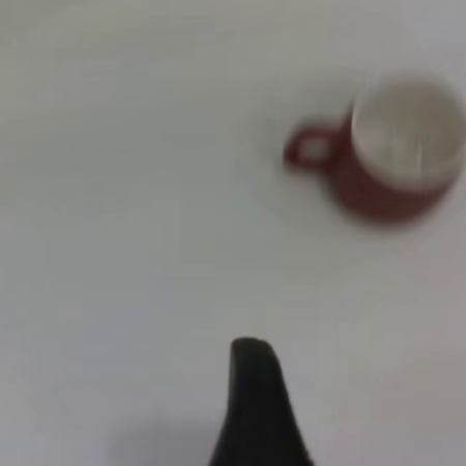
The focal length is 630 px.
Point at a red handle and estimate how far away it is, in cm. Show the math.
Pixel: (320, 139)
Opposite edges: (309, 169), (316, 126)
Span in pixels = sqrt((316 - 309)**2 + (169 - 126)**2) = 44 px
Real span ~ 3.7 cm
Depth = focal length * real span / span in pixels = 630 * 3.7 / 44 = 53.0 cm
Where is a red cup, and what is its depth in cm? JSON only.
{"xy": [403, 134], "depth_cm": 50.8}
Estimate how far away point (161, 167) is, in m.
0.55
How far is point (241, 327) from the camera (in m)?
0.50
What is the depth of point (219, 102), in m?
0.56
